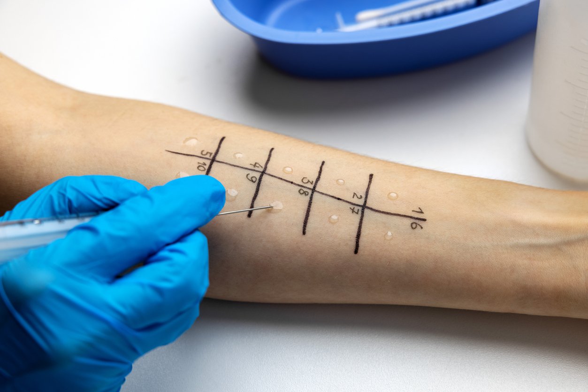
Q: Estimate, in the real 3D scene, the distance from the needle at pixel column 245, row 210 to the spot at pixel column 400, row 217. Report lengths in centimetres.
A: 7.8 cm.
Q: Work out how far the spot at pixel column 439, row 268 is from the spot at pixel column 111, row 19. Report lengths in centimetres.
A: 28.5 cm.
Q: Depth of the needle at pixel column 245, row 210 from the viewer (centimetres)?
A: 38.5 cm.
